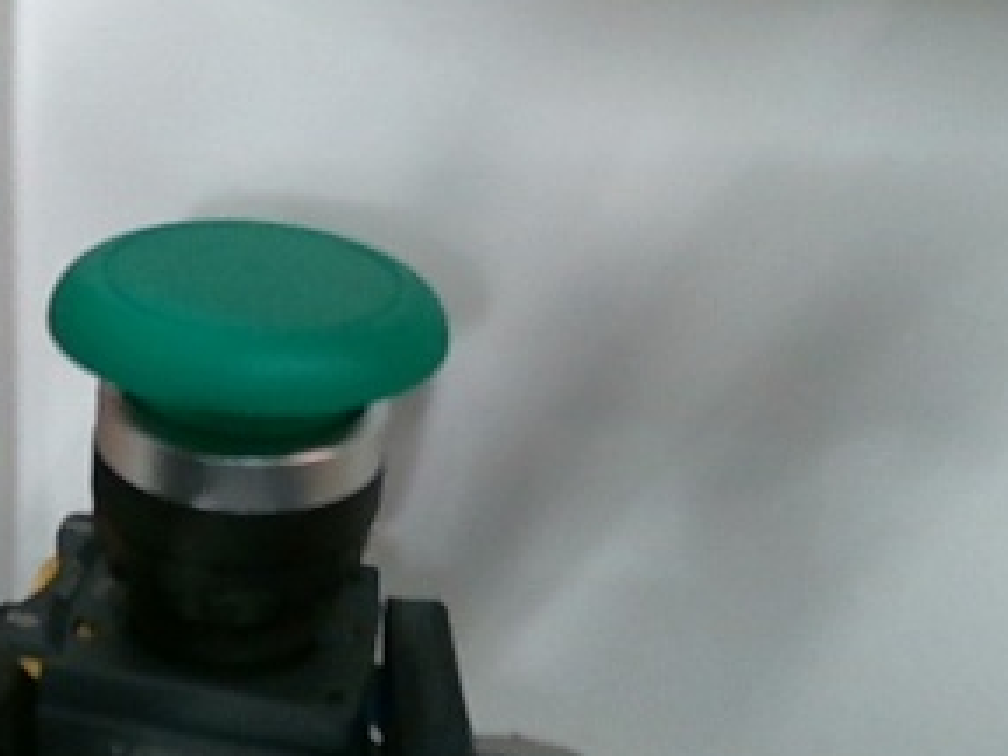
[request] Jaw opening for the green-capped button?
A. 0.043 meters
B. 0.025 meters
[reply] A
